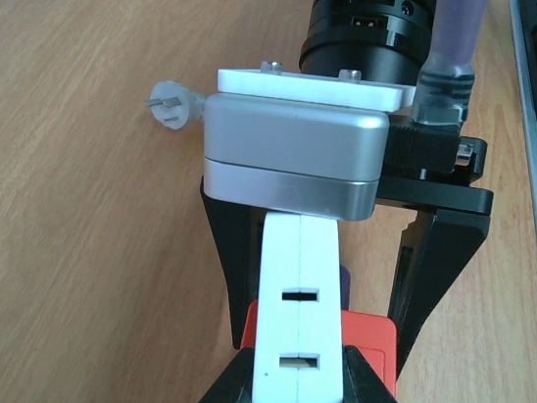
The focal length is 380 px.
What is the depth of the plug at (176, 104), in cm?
28.5
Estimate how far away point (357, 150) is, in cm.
8.6
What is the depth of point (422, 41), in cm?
15.3
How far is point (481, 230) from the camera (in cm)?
13.1
